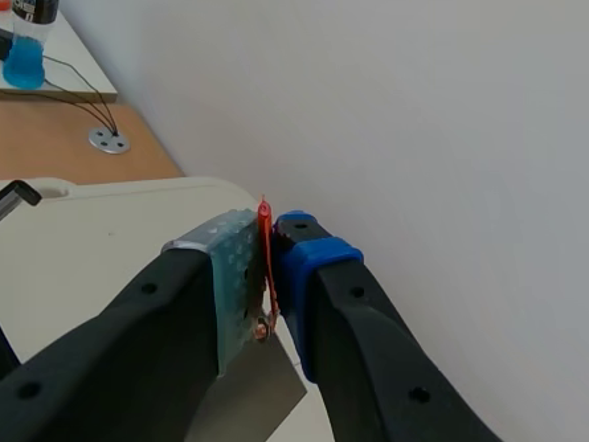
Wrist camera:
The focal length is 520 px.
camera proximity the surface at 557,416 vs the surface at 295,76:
surface at 557,416
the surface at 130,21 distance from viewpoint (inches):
41
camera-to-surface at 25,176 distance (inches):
33
